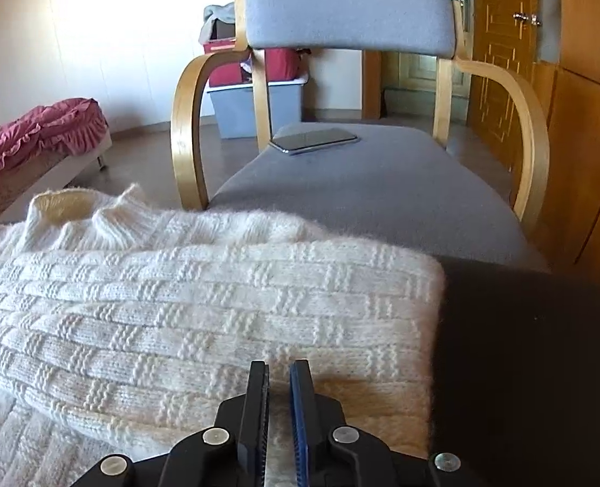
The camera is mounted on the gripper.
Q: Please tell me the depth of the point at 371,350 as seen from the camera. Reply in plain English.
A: Its depth is about 5.0 inches.
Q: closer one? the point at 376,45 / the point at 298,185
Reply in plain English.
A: That would be the point at 298,185.
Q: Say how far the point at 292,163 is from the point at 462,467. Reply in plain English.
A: Best guess: 19.5 inches.
